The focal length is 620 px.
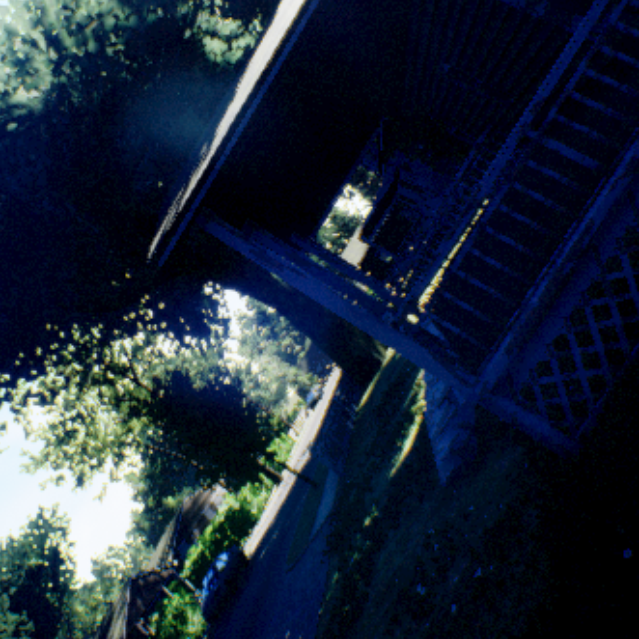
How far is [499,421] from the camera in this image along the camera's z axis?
9.26 meters

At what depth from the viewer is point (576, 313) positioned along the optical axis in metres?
9.08

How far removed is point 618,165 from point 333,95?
465cm

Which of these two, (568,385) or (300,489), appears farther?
(300,489)

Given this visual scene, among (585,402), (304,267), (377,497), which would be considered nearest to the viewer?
(585,402)

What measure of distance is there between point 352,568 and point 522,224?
7.05 meters

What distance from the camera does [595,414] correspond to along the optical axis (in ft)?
21.9

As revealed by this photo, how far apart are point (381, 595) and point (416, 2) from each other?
31.8ft

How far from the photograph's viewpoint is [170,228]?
20.5 feet

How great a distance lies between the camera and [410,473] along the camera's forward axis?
1255cm

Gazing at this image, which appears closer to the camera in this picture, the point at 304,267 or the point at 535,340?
the point at 535,340

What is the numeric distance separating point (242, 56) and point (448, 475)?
20149 mm

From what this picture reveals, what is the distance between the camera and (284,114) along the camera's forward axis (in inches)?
305

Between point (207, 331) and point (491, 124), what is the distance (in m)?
24.8

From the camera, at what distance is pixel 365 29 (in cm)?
906

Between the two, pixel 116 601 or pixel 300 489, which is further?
pixel 116 601

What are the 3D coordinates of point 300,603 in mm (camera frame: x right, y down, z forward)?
(-599, 6209, 15252)

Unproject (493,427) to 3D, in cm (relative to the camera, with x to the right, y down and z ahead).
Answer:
(231, 140, 953)

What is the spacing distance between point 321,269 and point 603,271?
380 centimetres

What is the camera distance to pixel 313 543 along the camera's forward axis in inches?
722

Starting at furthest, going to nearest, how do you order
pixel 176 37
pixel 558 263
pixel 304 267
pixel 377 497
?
pixel 176 37
pixel 377 497
pixel 304 267
pixel 558 263

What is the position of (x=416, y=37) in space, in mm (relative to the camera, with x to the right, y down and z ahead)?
(1984, -5853, 12545)

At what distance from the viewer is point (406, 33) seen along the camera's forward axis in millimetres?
12474
